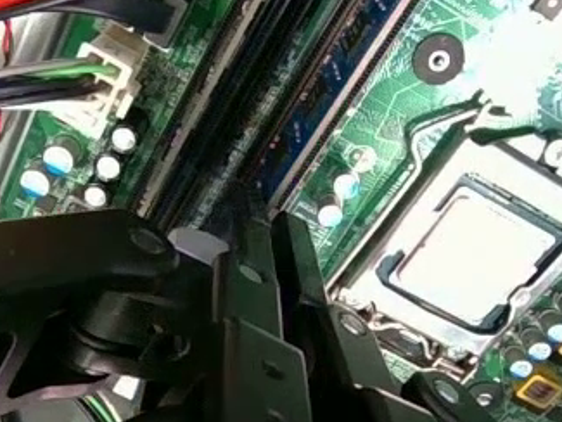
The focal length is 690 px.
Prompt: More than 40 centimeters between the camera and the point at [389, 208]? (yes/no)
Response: no

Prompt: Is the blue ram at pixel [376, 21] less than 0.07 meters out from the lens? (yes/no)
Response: no

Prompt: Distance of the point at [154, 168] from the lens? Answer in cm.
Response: about 16.9 centimeters

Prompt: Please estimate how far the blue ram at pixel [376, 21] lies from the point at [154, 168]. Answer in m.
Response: about 0.061 meters

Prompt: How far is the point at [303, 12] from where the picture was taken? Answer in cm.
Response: about 16.1 centimeters

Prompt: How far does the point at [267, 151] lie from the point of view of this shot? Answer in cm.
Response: about 17.6 centimeters

